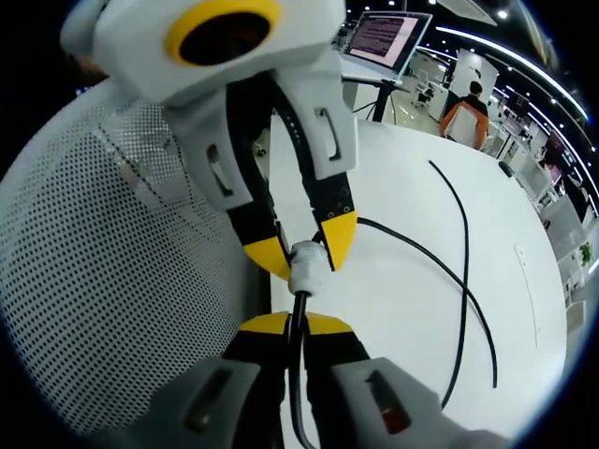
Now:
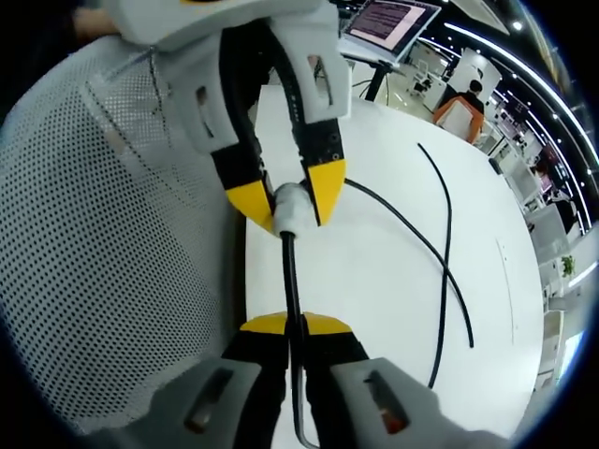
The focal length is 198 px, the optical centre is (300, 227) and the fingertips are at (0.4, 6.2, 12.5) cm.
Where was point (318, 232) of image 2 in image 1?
[334, 274]
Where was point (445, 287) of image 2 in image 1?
[466, 306]
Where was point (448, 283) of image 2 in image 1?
[469, 303]
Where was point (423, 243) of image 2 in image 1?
[441, 268]
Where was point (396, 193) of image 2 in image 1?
[411, 217]
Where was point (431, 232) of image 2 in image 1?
[448, 254]
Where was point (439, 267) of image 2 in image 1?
[458, 288]
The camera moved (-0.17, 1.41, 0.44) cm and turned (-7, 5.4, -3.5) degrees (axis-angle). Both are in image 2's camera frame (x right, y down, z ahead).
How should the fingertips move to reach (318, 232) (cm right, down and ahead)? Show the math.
Match in image 1: (334, 274)
Lens distortion: too large to triangulate
Estimated depth ≈ 22.6 cm
Right of the camera = (x - centre x) * depth / focal length = (318 - 300) * 22.6 / 198 = 2.1 cm
Down from the camera = (y - centre y) * depth / focal length = (232 - 227) * 22.6 / 198 = 0.6 cm
From the fingertips = (right, down, depth) - fingertips = (2.1, 0.6, 22.6) - (0.4, 6.2, 12.5) = (1.7, -5.6, 10.1) cm
Between the fingers? no
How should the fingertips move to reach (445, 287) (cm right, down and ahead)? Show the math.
Match in image 1: (466, 306)
Lens distortion: too large to triangulate
Estimated depth ≈ 22.1 cm
Right of the camera ≈ 21.2 cm
Down from the camera ≈ 8.8 cm
From the fingertips = (right, down, depth) - fingertips = (21.2, 8.8, 22.1) - (0.4, 6.2, 12.5) = (20.8, 2.6, 9.6) cm
Between the fingers? no
